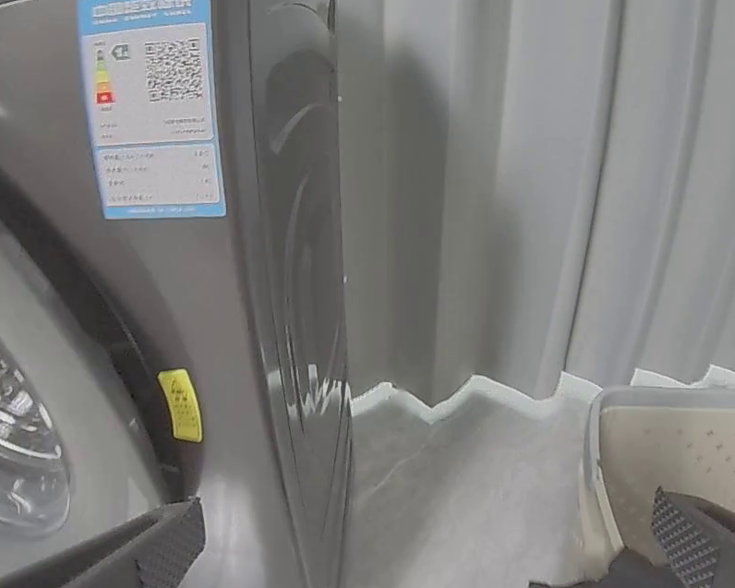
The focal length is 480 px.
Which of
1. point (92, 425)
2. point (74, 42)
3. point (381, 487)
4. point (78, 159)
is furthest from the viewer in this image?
point (381, 487)

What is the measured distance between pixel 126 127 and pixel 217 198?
5.6cm

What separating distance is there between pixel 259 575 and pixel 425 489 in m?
0.481

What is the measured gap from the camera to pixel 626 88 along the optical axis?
72.8cm

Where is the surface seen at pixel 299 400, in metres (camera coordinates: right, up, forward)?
(-0.052, -0.081, 0.364)

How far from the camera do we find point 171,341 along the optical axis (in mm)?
266

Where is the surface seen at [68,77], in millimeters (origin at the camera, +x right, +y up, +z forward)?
(-146, 101, 199)

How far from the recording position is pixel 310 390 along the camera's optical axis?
40.2 centimetres

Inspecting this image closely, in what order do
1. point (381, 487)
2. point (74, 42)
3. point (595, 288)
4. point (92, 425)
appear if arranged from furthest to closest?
1. point (595, 288)
2. point (381, 487)
3. point (92, 425)
4. point (74, 42)

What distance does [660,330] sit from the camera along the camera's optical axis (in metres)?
0.952

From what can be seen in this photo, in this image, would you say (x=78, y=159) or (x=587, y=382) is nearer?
(x=78, y=159)

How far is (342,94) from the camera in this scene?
719 mm

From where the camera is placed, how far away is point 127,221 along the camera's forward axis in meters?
0.233

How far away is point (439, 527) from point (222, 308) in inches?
24.83

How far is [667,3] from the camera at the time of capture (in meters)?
0.621

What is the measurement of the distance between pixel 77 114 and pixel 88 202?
1.79 inches

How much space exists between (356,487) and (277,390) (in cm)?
58.3

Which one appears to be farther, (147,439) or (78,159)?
(147,439)

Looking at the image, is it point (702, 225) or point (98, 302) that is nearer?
point (98, 302)

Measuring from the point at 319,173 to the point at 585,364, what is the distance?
79.9 centimetres

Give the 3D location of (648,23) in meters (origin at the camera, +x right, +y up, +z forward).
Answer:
(0.470, 0.458, 0.656)

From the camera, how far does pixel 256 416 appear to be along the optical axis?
0.950ft

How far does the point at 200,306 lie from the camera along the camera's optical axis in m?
0.254
